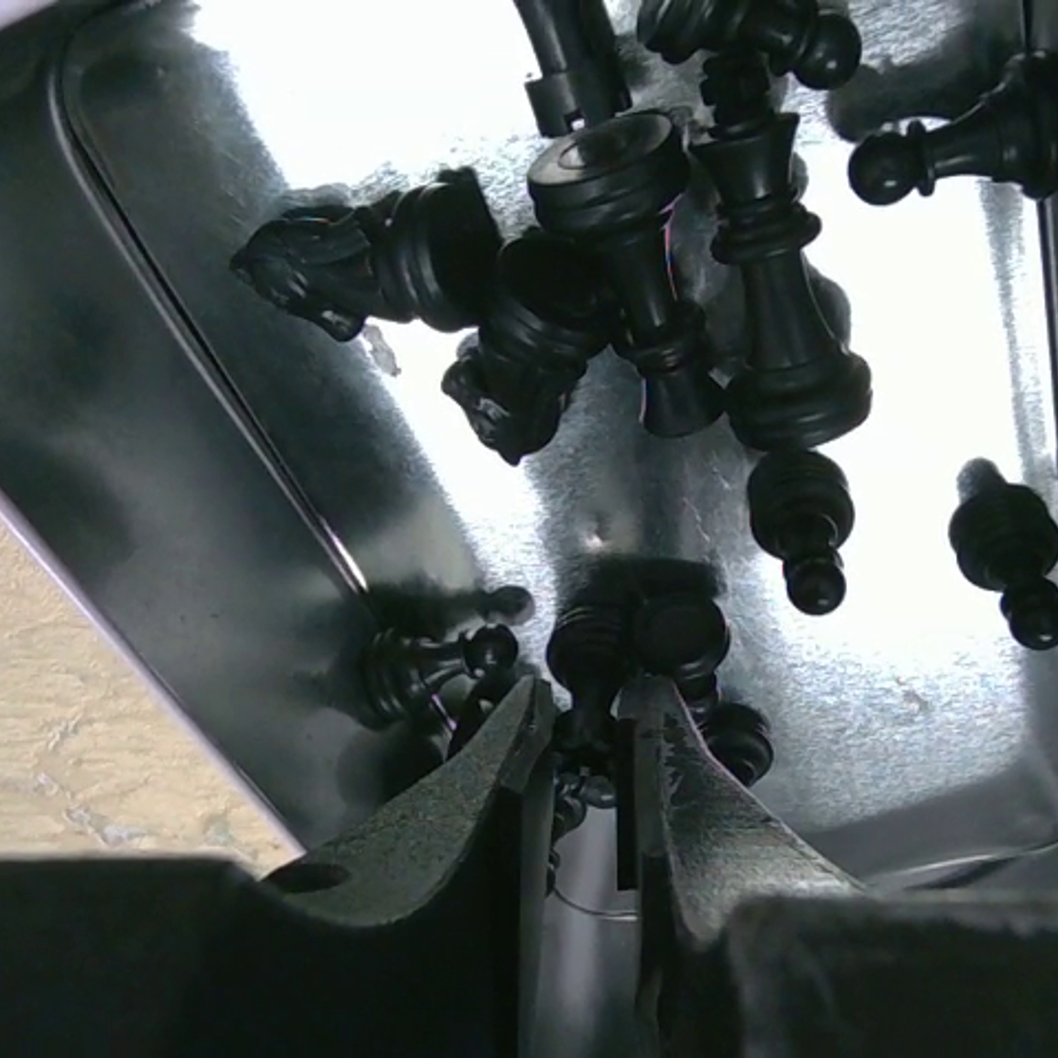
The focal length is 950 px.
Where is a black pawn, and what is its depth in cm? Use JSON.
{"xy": [1006, 534], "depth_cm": 14.2}
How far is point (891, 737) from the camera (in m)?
0.177
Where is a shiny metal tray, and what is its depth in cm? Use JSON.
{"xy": [18, 177], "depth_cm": 10.7}
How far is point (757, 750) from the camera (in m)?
0.172
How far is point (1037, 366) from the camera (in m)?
0.131
